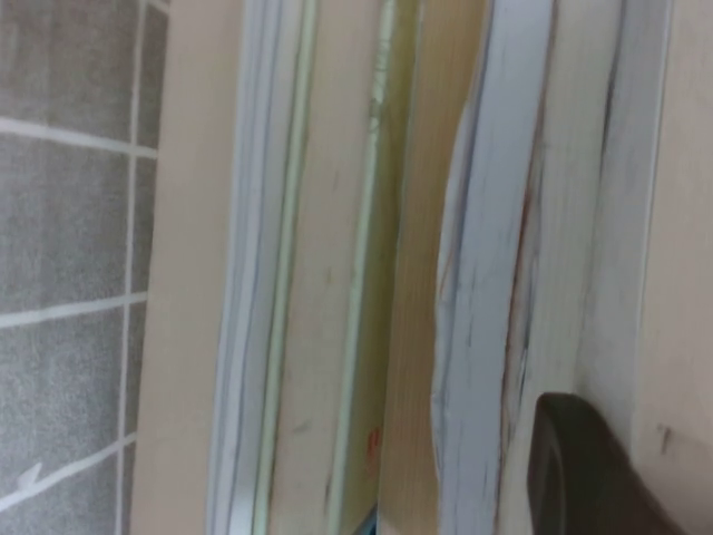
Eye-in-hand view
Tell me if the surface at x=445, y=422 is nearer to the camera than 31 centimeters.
yes
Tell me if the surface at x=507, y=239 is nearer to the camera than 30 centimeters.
yes
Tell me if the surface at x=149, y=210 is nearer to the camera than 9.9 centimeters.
no
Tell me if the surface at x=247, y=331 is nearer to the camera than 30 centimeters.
yes
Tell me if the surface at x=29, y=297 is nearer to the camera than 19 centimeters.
yes
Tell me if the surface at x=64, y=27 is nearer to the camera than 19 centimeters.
yes
